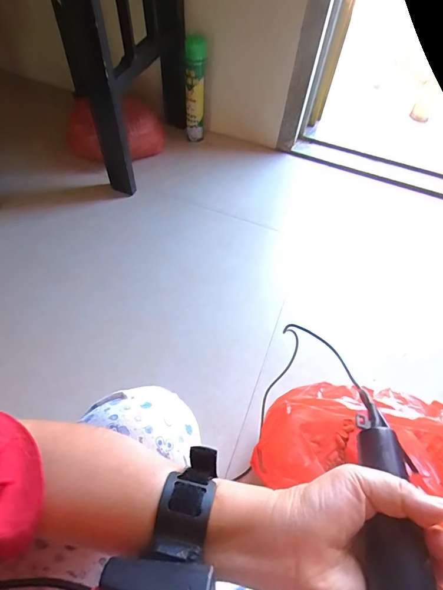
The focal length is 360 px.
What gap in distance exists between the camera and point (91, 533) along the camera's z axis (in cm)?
24.6

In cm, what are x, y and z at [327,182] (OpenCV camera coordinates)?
(40.6, -43.1, 137.0)

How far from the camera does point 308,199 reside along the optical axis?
4.352ft

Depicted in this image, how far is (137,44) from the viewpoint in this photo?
1033mm

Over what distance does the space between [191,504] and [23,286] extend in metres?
1.059

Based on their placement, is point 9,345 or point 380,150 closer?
point 9,345

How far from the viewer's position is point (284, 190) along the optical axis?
4.392 feet

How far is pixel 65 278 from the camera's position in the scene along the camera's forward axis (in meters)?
1.117

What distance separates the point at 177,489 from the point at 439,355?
97.9 centimetres

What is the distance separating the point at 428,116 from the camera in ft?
5.979

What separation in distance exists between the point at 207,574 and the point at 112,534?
0.242ft

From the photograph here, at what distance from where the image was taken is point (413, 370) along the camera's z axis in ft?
3.129

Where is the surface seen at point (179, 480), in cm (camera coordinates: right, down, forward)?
(-3.0, 13.4, 25.7)

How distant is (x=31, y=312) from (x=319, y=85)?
1321 millimetres

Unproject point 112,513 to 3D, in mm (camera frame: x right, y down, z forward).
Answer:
(-75, 151, 246)

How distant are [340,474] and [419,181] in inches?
59.25

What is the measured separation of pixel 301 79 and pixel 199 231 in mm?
645

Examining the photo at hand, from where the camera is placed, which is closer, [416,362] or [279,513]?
[279,513]

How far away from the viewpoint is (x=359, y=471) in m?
0.257

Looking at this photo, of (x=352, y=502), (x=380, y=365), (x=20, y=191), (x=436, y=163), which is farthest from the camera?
(x=436, y=163)

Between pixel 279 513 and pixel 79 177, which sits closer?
pixel 279 513

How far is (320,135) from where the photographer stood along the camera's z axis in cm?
190.8

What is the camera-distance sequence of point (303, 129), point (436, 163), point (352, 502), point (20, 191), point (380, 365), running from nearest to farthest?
point (352, 502) < point (380, 365) < point (20, 191) < point (303, 129) < point (436, 163)
